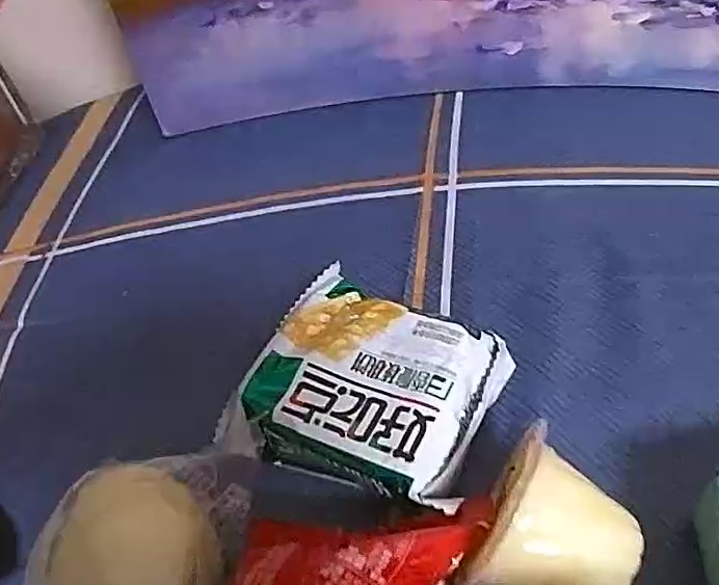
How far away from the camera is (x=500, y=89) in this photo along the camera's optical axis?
0.953ft

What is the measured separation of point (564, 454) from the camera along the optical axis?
6.69 inches

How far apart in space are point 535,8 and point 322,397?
20.0 centimetres

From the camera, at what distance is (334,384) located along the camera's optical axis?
0.572 ft

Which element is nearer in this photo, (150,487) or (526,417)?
(150,487)

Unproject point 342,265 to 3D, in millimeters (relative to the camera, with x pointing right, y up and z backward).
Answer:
(-6, 10, -239)

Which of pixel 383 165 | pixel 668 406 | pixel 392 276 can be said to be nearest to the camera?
pixel 668 406

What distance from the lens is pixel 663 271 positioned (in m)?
0.20

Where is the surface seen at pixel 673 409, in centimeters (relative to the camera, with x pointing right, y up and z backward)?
(9.3, -3.1, -17.0)

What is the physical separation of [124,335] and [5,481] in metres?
0.08

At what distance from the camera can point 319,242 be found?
0.25 meters

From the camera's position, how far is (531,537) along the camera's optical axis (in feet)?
0.41

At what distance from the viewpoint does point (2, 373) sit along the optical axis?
0.854 ft

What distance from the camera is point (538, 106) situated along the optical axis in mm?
276

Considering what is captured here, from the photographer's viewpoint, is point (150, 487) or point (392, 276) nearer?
point (150, 487)

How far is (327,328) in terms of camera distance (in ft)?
0.62

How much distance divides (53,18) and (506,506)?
0.41 metres

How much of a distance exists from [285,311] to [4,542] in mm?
143

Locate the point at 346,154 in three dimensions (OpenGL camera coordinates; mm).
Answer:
(-6, 63, -284)

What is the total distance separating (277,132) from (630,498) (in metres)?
0.23

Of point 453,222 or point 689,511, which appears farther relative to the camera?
point 453,222

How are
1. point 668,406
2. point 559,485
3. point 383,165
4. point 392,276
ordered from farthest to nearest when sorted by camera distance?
point 383,165 → point 392,276 → point 668,406 → point 559,485

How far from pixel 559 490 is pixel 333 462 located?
0.06 m
